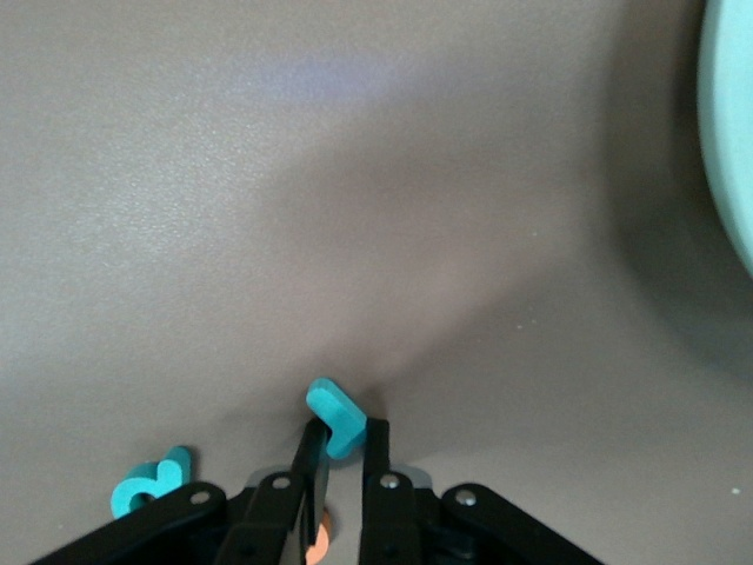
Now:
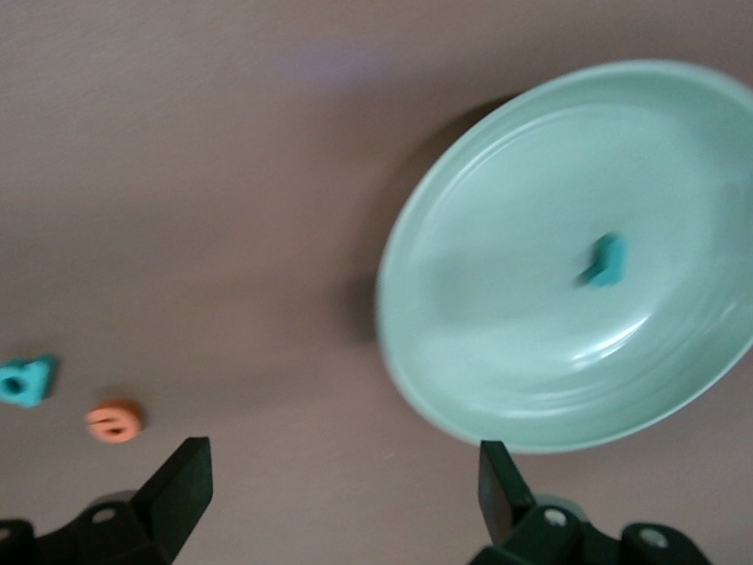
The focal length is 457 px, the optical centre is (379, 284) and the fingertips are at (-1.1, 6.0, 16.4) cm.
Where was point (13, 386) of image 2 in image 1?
[146, 498]
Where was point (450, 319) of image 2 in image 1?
out of view
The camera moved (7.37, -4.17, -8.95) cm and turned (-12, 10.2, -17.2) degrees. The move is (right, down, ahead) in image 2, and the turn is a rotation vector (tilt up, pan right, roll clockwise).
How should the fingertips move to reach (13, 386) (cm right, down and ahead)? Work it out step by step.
In image 1: (146, 498)
Lens distortion: small
With the camera's turn undone = (146, 498) rotated by (12, -10.2, 17.2) degrees = (7, 317)
Parallax in y = 317 - 386 = -69 px
Pixels from centre = 317 - 284 = 33 px
Depth = (focal length × move down - pixels from centre × move ahead) / parallax = (457 × (-4.17) - 33 × (-8.95)) / (-69) = (-1905.69 - (-295.35)) / (-69) = -1610.34 / (-69) = 23.3 cm
Right of the camera ≈ -18.9 cm
Down from the camera ≈ 5.3 cm
From the fingertips = (right, down, depth) - fingertips = (-18.9, 5.3, 23.3) - (-1.1, 6.0, 16.4) = (-17.8, -0.7, 6.9) cm
Between the fingers? no
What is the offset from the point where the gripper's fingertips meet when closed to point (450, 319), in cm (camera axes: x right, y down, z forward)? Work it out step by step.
In image 1: out of view, so can't triangulate
Estimated depth ≈ 23.7 cm
Right of the camera = (x - centre x) × depth / focal length = (450 - 379) × 23.7 / 457 = 3.7 cm
Down from the camera = (y - centre y) × depth / focal length = (319 - 284) × 23.7 / 457 = 1.8 cm
From the fingertips = (right, down, depth) - fingertips = (3.7, 1.8, 23.7) - (-1.1, 6.0, 16.4) = (4.8, -4.2, 7.3) cm
Between the fingers? no
